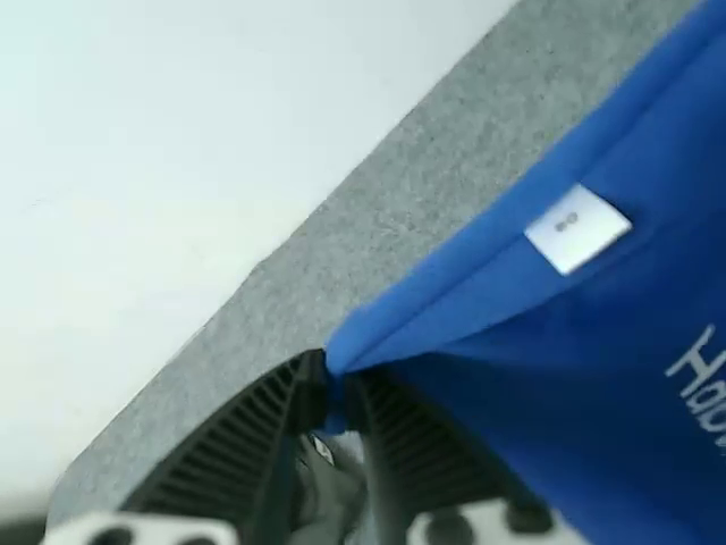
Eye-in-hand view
Is the point at column 69, row 245 set back farther from the camera than the point at column 93, row 345? Write 1 for yes and 0 for no. 0
How far apart are the point at column 472, row 59 and the point at column 102, row 278 in real space, point to point? 357 mm
From the camera, how far is the point at column 102, row 278? 435 mm
